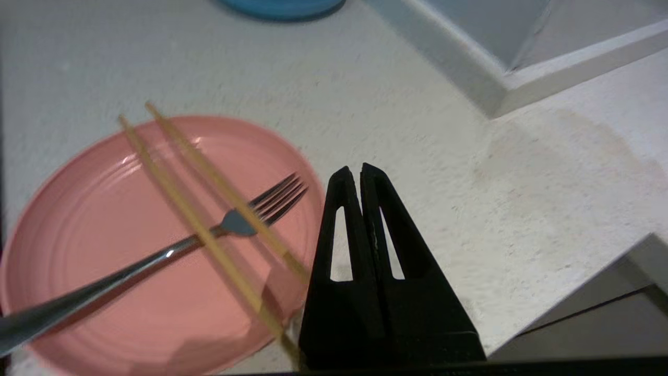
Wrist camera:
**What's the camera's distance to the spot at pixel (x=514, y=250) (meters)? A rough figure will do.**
Looks like 0.29 meters.

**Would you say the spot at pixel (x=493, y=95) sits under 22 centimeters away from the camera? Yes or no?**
No

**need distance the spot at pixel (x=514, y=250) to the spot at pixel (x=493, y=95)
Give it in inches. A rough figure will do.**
~7 inches

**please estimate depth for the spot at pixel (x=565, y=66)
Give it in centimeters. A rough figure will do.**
Approximately 37 centimeters.

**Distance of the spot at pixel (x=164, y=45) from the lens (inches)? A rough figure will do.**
16 inches.

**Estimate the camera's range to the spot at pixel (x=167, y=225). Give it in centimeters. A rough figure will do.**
25 centimeters, roughly.

